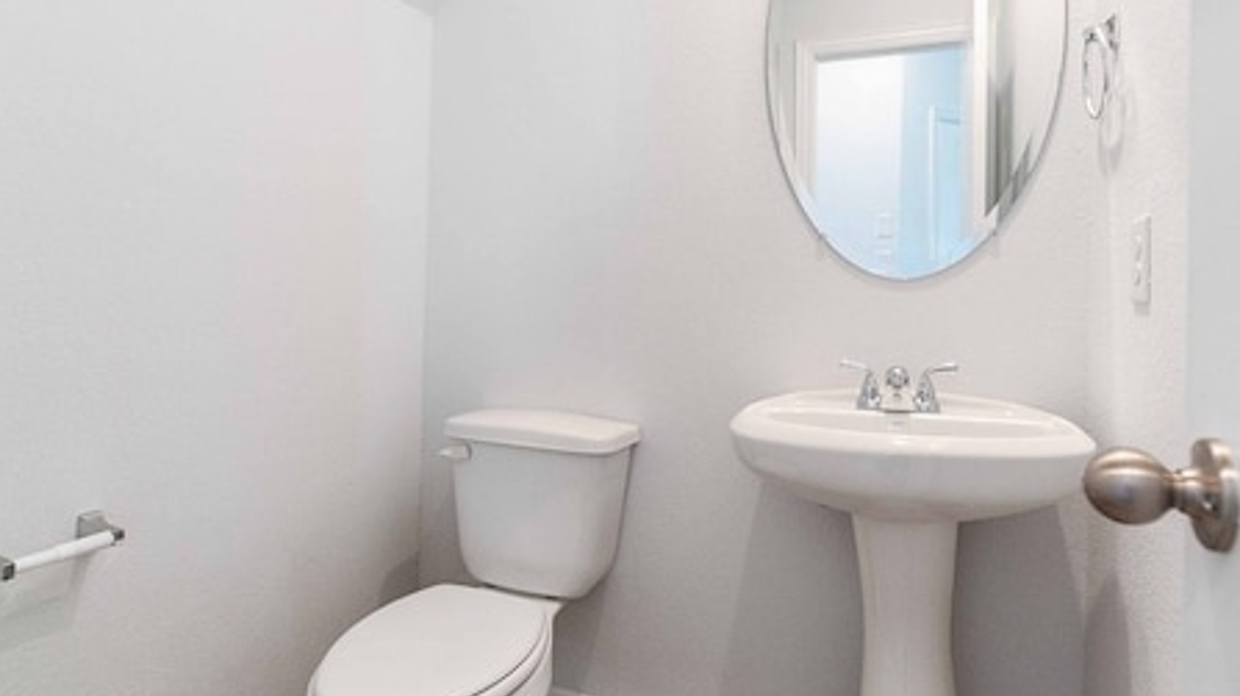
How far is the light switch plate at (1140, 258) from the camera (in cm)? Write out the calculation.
Opposite edges: (1143, 216), (1140, 314)
Actual span ≈ 13.6 cm
Span in the image = √((1143 − 1140)² + (314 − 216)²) = 98 px
Focal length ≈ 690 px
Depth = focal length × actual span ÷ span in the image = 690 × 13.6 ÷ 98 = 95.8 cm
